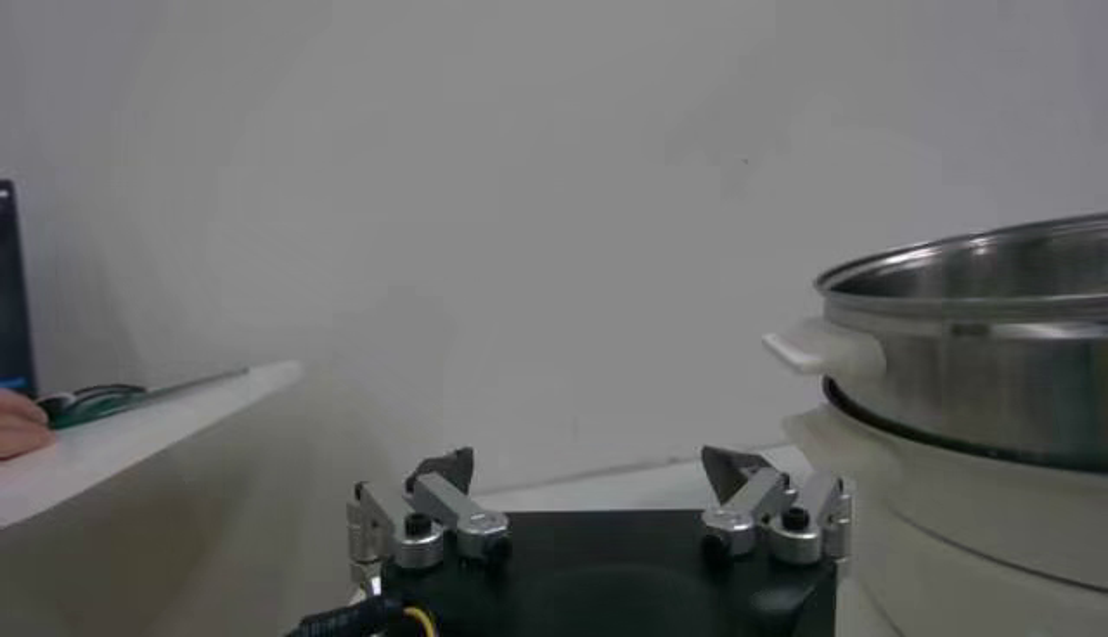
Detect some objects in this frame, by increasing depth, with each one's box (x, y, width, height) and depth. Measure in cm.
stainless steel steamer pot: [763, 213, 345, 260], 24.0 cm
white electric cooker: [765, 213, 343, 424], 25.7 cm
black monitor: [0, 180, 36, 216], 58.1 cm

